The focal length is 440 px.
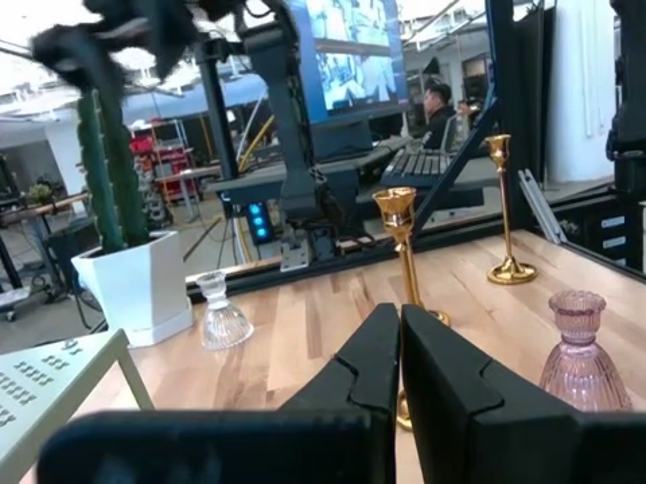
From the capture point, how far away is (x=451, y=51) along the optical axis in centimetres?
295.0

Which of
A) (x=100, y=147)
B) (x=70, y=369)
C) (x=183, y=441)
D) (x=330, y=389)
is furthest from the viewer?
(x=100, y=147)

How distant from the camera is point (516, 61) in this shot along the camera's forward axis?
2.301 ft

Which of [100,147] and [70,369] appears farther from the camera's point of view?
[100,147]

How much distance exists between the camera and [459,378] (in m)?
0.067

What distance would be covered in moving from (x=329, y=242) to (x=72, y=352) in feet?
1.808

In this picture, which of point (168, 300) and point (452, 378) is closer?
point (452, 378)

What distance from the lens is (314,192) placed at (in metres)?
0.713

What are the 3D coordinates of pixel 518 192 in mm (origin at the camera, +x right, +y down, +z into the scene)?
(351, -88, 755)

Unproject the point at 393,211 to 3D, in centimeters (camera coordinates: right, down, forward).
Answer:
(5.7, -2.4, 34.6)

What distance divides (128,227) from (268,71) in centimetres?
31.0

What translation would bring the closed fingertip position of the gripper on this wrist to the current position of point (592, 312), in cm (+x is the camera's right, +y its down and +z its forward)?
(17.4, 3.1, 18.7)

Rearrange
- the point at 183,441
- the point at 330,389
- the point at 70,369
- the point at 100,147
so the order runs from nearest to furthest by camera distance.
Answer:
1. the point at 183,441
2. the point at 330,389
3. the point at 70,369
4. the point at 100,147

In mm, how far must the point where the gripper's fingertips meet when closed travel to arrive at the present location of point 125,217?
617

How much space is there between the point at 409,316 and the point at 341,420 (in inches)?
2.50

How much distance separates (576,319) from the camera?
30.0 cm

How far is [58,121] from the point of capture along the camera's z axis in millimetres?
3603

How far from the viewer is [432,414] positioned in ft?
0.247

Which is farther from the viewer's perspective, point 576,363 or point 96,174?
point 96,174

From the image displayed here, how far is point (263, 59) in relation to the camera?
671 mm

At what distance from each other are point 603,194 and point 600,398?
66.2cm

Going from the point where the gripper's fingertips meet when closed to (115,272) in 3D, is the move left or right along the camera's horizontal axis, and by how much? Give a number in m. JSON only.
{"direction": "left", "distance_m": 0.300}

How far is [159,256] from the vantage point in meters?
0.640

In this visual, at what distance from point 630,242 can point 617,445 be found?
3.243ft

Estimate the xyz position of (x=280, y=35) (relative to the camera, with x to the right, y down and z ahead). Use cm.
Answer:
(-6.2, -30.7, 65.6)

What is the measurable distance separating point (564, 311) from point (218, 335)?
42.8 centimetres

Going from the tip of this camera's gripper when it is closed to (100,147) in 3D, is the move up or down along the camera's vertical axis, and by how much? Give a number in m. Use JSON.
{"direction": "up", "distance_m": 0.146}
